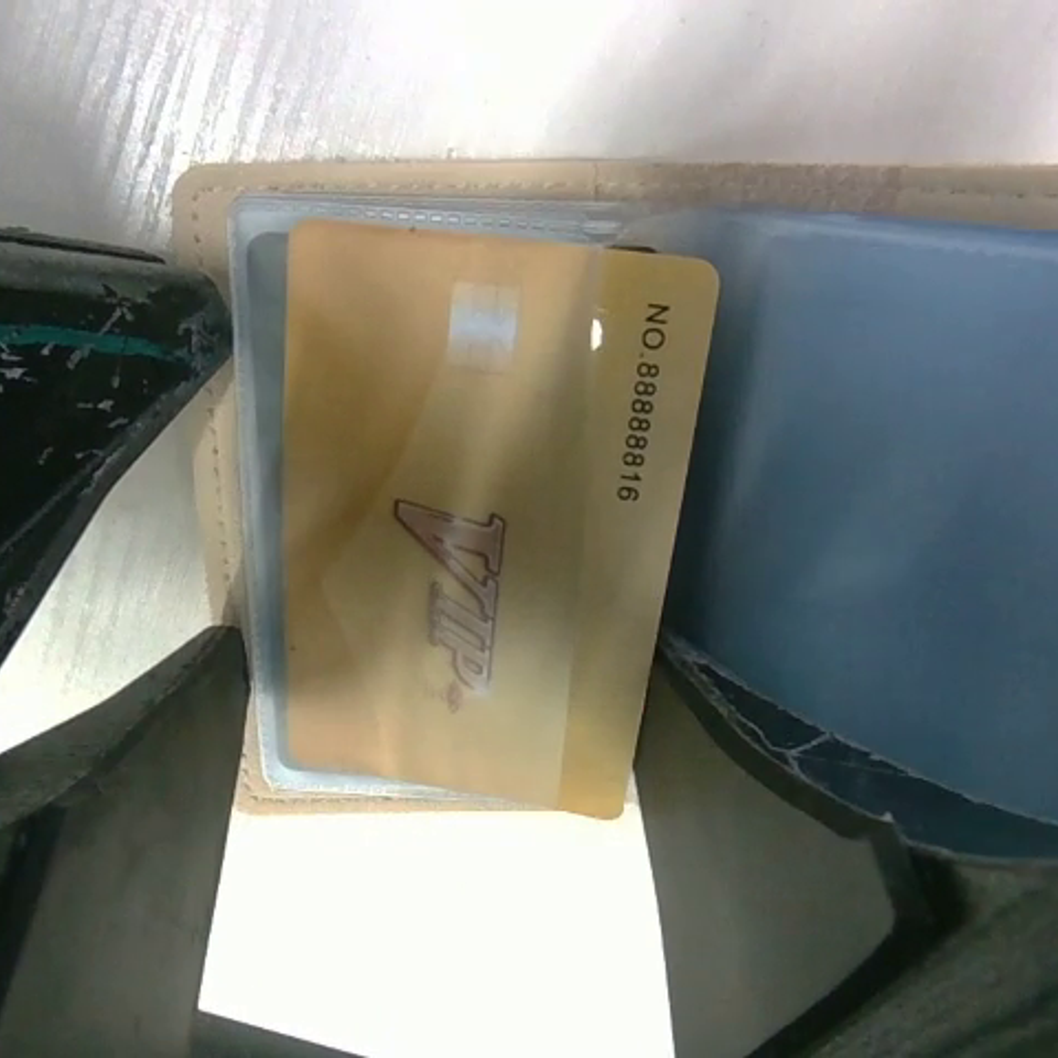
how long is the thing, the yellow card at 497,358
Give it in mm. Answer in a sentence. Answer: The longest visible dimension of the yellow card at 497,358 is 80 millimetres.
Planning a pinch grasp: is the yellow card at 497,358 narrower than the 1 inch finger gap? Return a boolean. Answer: False
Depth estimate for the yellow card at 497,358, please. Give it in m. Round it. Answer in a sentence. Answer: Relative to the camera, the yellow card at 497,358 sits at a depth of 0.12 metres.
